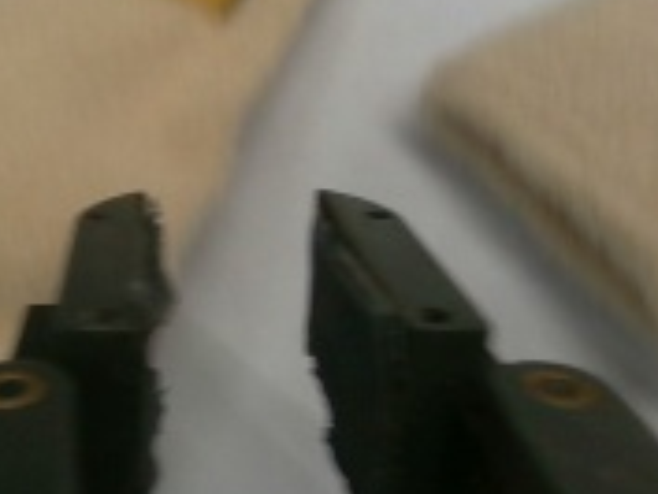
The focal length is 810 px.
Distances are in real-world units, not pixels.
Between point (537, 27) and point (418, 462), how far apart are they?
0.340 feet

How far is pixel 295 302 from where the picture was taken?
0.478 ft

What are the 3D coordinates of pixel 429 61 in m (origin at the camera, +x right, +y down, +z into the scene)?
(0.020, -0.039, 0.176)

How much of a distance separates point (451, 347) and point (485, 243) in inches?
3.10

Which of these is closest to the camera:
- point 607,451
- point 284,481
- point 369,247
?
point 607,451

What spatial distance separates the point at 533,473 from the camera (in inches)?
2.57

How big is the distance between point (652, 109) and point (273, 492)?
88mm

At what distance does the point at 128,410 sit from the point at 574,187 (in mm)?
89

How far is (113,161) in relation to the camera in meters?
0.137

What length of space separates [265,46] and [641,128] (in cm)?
7.0

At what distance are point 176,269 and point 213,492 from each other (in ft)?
0.127

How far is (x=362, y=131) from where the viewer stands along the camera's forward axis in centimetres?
16.5

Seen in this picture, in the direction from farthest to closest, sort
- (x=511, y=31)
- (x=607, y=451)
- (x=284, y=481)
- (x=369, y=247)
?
(x=511, y=31), (x=284, y=481), (x=369, y=247), (x=607, y=451)

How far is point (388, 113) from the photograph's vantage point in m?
0.168

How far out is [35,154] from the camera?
13.2cm

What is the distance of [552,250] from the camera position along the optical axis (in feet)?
0.490

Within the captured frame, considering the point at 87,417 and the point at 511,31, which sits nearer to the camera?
the point at 87,417

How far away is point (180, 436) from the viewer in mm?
133

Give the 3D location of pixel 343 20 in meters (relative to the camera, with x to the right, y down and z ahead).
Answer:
(0.003, -0.050, 0.180)

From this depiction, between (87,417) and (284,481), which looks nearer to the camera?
(87,417)

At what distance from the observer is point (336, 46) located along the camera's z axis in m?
0.176

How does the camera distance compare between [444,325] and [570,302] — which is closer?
[444,325]

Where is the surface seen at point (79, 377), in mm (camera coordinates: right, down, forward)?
(-23, 12, 73)
